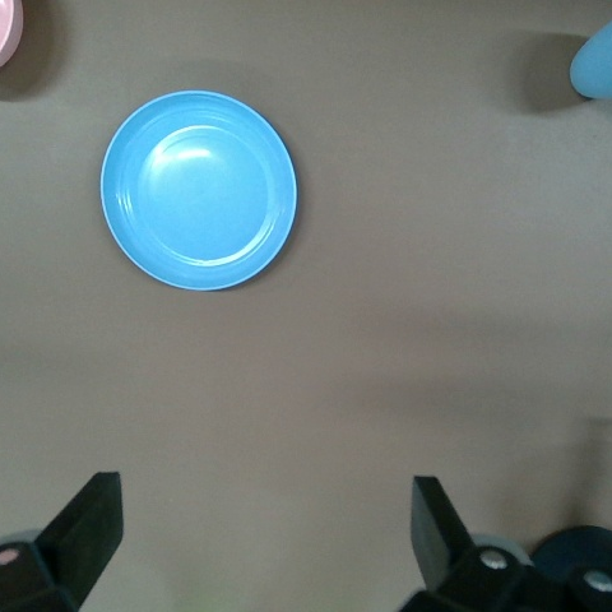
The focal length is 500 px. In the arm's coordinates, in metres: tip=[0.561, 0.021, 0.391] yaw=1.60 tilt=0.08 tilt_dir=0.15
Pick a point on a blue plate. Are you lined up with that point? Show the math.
Blue plate: at (199, 190)
Spot straight below the gripper: (287, 293)
Error right in the image ≈ -0.091 m
Error up in the image ≈ 0.113 m
Image right, in the arm's axes = (cos(yaw), sin(yaw)) = (cos(1.60), sin(1.60)) = (-0.029, 1.000)
Image up, in the arm's axes = (-sin(yaw), cos(yaw)) = (-1.000, -0.029)
Move = error right · image right + error up · image up = -0.091 · (-0.029, 1.000) + 0.113 · (-1.000, -0.029) = (-0.110, -0.094) m
New position = tip + move = (0.561, 0.021) + (-0.110, -0.094) = (0.451, -0.073) m
Length of the move = √((-0.110)² + (-0.094)²) = 0.145 m
Lined up (within 0.02 m)? 0.145 ≥ 0.02, so no
